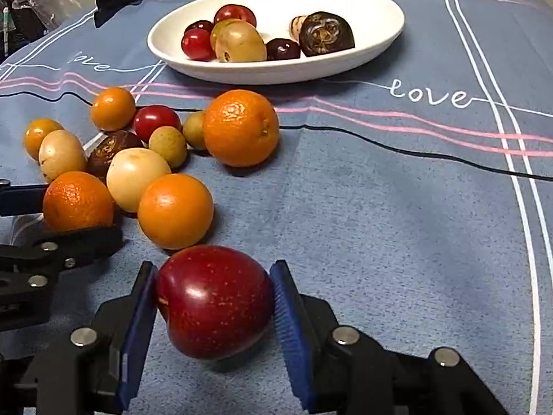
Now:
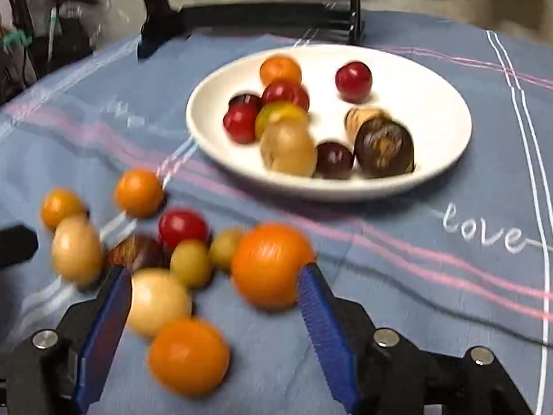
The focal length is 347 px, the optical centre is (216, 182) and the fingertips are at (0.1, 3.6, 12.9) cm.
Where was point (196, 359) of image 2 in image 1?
[180, 203]
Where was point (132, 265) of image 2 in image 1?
[114, 152]
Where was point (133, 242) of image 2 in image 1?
[112, 139]
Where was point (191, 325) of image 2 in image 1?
[173, 176]
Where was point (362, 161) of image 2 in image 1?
[307, 49]
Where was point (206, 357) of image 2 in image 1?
[191, 199]
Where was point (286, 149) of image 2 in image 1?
[238, 42]
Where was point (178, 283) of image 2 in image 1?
[157, 154]
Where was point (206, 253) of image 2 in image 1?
[179, 133]
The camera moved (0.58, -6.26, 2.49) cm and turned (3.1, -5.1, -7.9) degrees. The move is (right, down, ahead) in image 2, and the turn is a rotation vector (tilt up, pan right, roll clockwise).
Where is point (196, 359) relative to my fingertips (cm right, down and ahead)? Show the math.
Match in image 1: (180, 203)
Lens distortion: too large to triangulate
Estimated depth ≈ 13.9 cm
Right of the camera ≈ -0.9 cm
Down from the camera ≈ 7.8 cm
Offset = (right, down, depth) − fingertips = (-0.9, 7.8, 13.9) − (0.1, 3.6, 12.9) = (-1.0, 4.2, 1.0) cm
Would closing now pinch that exact spot? no
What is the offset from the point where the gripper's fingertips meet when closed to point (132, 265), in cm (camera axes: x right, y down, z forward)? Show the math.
Match in image 1: (114, 152)
Lens distortion: small
Corrected for the turn = (114, 152) rotated by (-3.1, 5.1, 7.9) degrees = (151, 160)
Parallax in y = 160 − 265 = -105 px
Pixels from centre = 160 − 182 = -22 px
Depth = (focal length × move down − pixels from centre × move ahead) ÷ parallax = (347 × (-6.26) − (-22) × 2.49) ÷ (-105) = (-2172.22 − (-54.78)) ÷ (-105) = -2117.44 ÷ (-105) = 20.2 cm
Right of the camera ≈ -5.1 cm
Down from the camera ≈ 5.0 cm
Offset = (right, down, depth) − fingertips = (-5.1, 5.0, 20.2) − (0.1, 3.6, 12.9) = (-5.2, 1.4, 7.3) cm
Would closing now pinch that exact spot? no
